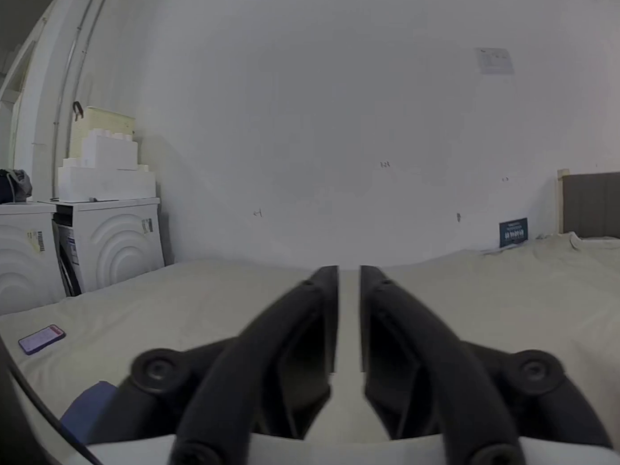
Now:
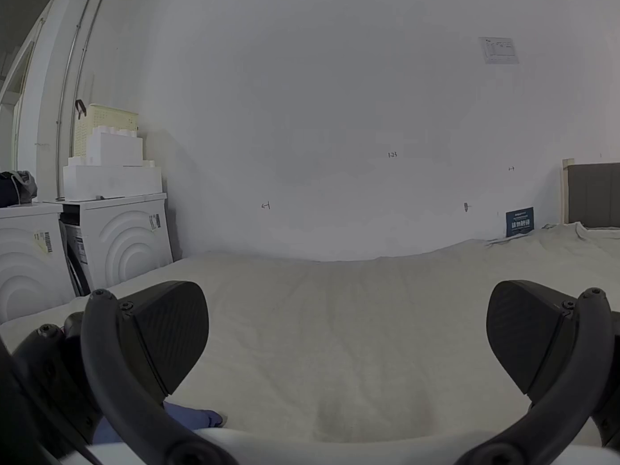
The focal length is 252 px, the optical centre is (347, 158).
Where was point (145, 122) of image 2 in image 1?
[141, 126]
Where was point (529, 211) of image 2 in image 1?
[523, 222]
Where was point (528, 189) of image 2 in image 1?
[523, 199]
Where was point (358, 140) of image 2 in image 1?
[351, 149]
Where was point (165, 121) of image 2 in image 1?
[161, 126]
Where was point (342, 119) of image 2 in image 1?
[335, 128]
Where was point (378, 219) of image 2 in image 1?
[370, 229]
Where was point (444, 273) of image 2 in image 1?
[434, 284]
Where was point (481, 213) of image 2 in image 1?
[475, 226]
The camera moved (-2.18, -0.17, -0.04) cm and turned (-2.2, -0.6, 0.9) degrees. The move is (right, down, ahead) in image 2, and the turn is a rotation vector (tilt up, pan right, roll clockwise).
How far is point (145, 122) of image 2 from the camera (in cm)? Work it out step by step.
In image 1: (141, 126)
Lens distortion: too large to triangulate
Depth by eye ~ 134.0 cm
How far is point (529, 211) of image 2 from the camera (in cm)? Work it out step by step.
In image 1: (523, 222)
Lens distortion: too large to triangulate
Depth by eye ~ 107.4 cm
